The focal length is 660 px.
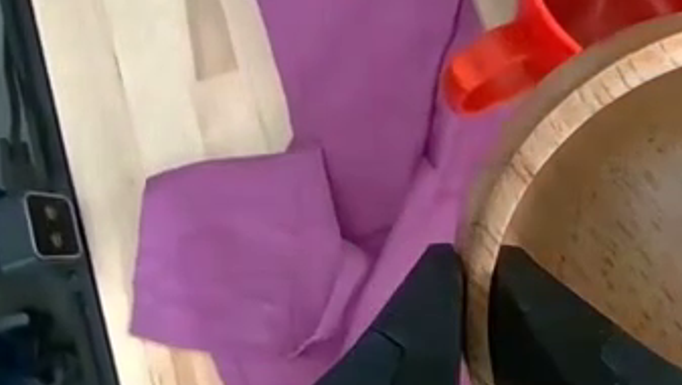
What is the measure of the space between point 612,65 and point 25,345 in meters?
1.384

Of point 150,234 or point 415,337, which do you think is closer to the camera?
point 415,337

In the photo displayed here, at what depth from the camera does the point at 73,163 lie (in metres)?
0.473

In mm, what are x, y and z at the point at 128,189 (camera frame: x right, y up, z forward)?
(-142, 3, 464)

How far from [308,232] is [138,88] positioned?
161 millimetres

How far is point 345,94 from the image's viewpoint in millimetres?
433

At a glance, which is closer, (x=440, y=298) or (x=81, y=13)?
(x=440, y=298)

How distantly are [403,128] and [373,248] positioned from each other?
0.078m

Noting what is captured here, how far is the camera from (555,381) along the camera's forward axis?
64 millimetres

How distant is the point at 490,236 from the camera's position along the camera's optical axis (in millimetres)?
95

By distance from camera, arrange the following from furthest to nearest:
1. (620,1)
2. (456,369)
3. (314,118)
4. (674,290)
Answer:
(314,118) > (620,1) > (674,290) > (456,369)

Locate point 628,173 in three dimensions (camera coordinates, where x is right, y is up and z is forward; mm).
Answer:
(55, 4, 120)

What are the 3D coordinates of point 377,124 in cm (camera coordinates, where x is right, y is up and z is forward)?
(2.4, 4.4, 42.0)

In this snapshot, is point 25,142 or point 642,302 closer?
point 642,302

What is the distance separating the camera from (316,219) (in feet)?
1.395

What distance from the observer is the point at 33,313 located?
4.351 feet

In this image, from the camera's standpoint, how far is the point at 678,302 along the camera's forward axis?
123 mm

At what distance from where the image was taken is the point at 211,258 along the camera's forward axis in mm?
438

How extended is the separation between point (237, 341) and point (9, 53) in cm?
26.6

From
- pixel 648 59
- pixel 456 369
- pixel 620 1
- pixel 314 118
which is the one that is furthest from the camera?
pixel 314 118

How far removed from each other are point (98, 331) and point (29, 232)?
0.277ft

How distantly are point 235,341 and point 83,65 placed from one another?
22.1 cm

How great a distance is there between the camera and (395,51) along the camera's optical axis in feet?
1.401
